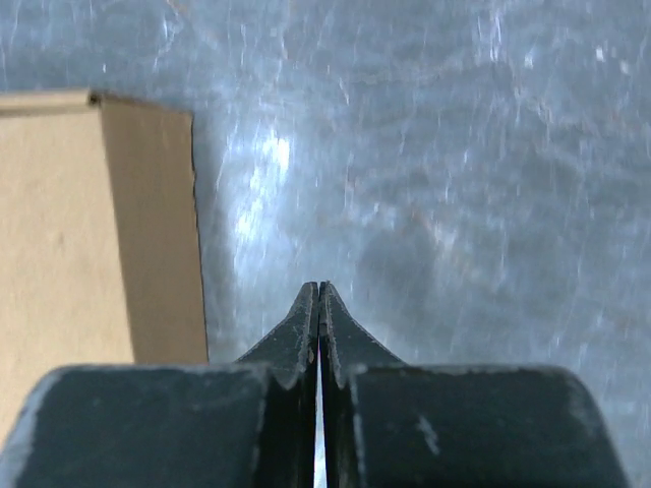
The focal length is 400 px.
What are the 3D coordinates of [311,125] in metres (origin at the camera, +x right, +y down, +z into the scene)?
(-0.005, -0.053, 0.179)

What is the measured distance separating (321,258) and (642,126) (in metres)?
0.141

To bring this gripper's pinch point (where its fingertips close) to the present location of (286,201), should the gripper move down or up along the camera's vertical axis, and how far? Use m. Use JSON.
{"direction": "up", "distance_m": 0.038}

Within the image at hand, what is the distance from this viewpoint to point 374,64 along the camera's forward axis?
169 millimetres

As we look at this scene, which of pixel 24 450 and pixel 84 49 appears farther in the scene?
pixel 84 49

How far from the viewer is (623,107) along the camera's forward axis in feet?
0.508

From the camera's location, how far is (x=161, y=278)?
0.172m

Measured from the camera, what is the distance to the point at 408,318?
0.616ft

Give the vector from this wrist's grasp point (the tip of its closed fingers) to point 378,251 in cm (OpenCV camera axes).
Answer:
(2.8, -1.5, 3.5)

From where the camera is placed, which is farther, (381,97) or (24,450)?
(381,97)

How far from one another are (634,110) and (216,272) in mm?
195

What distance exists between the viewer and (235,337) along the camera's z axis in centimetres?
20.7

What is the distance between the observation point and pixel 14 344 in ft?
0.558

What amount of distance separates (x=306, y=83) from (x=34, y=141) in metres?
0.110

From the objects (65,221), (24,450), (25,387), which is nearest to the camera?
(24,450)

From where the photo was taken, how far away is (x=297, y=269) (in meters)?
0.193

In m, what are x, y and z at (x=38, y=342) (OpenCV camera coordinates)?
(-0.122, 0.042, 0.167)

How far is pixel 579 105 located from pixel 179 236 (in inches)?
7.04

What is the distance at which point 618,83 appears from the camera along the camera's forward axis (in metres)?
0.154

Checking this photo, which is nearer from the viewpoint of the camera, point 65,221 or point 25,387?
point 65,221

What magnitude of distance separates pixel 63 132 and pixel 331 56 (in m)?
0.110

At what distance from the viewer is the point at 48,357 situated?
6.62 inches

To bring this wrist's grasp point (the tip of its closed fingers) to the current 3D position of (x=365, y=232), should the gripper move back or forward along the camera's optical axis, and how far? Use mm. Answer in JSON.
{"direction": "forward", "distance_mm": 34}

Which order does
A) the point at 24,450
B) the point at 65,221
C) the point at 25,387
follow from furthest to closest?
the point at 25,387, the point at 65,221, the point at 24,450

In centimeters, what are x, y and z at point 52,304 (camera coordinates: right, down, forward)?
(-11.1, 2.5, 16.2)

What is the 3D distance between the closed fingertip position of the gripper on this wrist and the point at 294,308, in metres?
0.033

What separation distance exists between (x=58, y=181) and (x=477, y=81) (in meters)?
0.170
